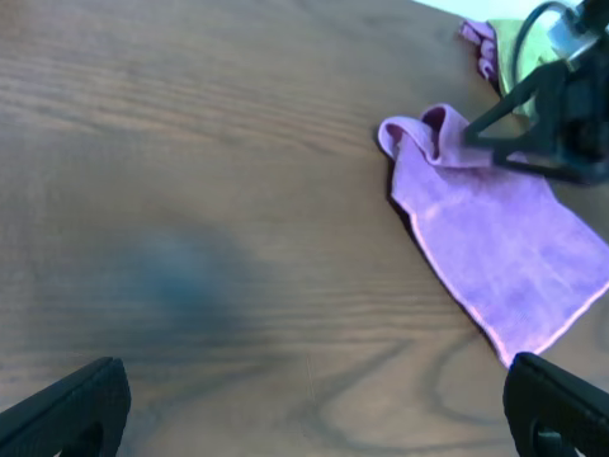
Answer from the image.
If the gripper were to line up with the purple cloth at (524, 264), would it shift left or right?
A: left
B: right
B: right

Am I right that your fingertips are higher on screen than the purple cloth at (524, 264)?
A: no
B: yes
A: no

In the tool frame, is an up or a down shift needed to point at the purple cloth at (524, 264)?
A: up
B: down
B: down

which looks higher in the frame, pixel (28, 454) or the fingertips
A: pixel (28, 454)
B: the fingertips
B: the fingertips

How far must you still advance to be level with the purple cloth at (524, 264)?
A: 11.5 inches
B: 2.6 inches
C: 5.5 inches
A: 11.5 inches

